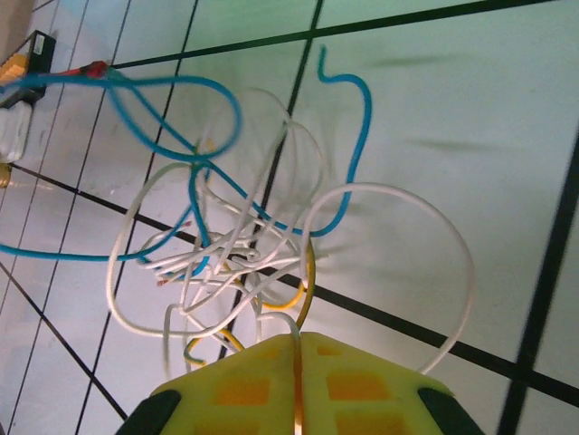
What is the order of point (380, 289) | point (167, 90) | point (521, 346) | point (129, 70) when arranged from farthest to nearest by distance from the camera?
point (129, 70)
point (167, 90)
point (380, 289)
point (521, 346)

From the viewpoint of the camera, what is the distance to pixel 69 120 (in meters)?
0.314

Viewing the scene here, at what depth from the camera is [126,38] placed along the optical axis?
10.59 inches

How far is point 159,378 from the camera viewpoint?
172 millimetres

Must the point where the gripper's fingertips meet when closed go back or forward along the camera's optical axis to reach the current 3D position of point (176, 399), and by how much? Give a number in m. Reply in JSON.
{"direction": "back", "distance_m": 0.031}

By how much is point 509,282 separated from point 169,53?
0.730ft

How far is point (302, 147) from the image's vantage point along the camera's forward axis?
0.143 m

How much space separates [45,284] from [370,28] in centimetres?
29.7

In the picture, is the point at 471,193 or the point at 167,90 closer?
the point at 471,193

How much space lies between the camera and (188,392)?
0.064 meters

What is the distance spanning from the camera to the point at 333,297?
4.82 inches

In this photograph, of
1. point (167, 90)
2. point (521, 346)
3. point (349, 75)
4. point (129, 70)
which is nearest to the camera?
point (521, 346)

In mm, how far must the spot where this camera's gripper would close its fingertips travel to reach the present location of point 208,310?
77

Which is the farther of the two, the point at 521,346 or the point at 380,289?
the point at 380,289

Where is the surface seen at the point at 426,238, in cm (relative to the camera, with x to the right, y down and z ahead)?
(4.1, 0.5, 10.7)

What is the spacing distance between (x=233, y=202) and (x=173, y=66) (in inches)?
4.42

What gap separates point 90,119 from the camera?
0.936 feet

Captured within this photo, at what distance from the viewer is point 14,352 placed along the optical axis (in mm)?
298

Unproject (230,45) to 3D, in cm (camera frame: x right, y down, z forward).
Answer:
(-3.1, -9.1, 18.5)

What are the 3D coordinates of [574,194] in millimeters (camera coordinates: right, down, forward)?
(70, -7, 87)

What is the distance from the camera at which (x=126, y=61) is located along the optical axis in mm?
262

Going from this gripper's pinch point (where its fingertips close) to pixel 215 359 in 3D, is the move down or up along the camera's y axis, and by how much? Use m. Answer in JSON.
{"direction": "down", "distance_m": 0.024}

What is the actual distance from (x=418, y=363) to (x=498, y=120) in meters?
0.072

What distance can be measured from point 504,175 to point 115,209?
8.62 inches

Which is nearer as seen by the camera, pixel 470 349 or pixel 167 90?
pixel 470 349

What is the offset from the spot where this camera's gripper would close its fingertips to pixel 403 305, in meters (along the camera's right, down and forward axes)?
(0.032, -0.009, 0.014)

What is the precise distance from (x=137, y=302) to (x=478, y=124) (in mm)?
182
